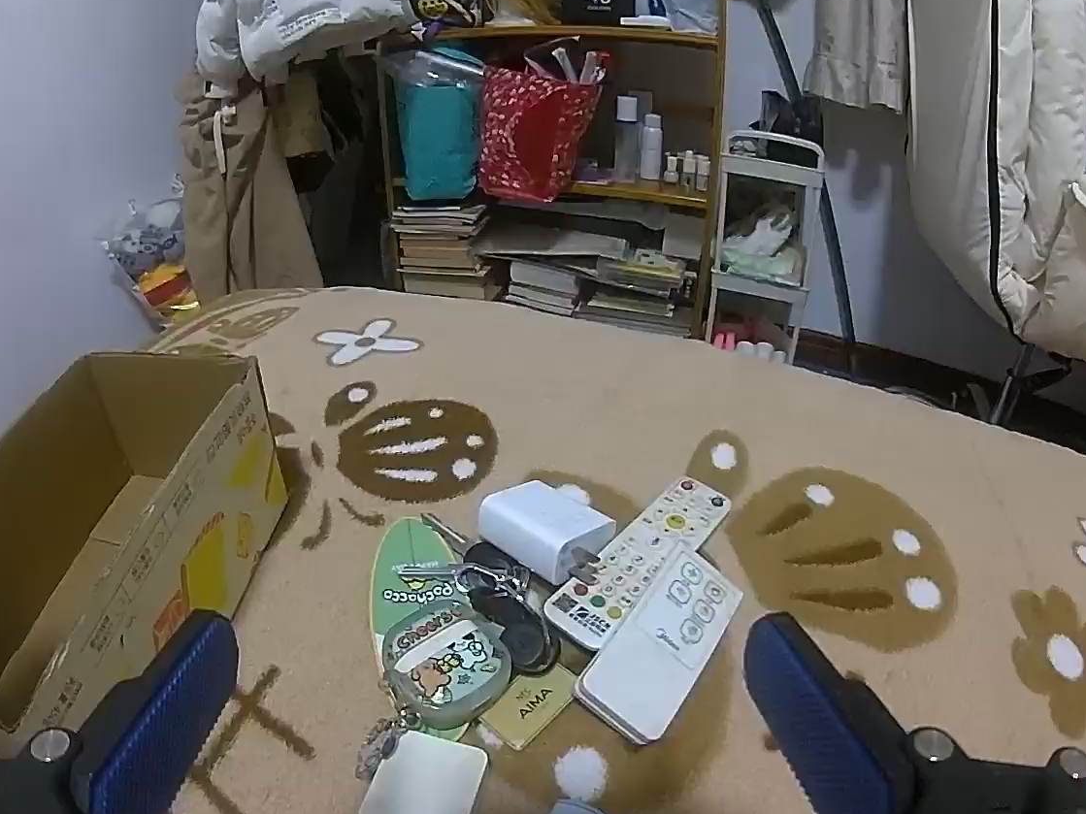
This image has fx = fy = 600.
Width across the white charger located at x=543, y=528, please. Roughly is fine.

around 6 cm

